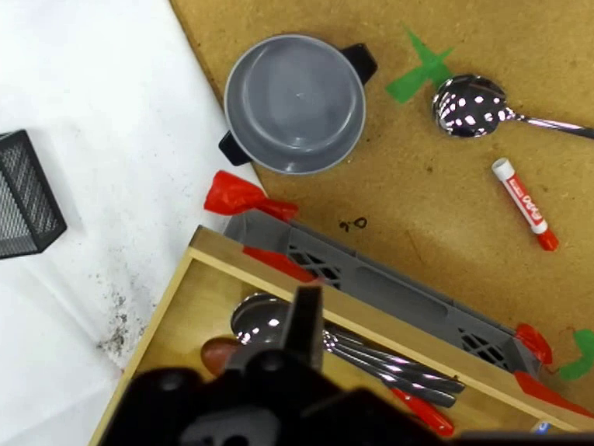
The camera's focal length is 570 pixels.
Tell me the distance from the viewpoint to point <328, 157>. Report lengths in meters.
0.542
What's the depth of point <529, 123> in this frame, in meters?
0.544
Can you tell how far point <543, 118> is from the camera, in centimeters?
55.0
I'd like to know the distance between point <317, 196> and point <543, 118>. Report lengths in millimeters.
244
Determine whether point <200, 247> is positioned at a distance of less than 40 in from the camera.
yes
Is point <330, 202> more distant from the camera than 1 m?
no
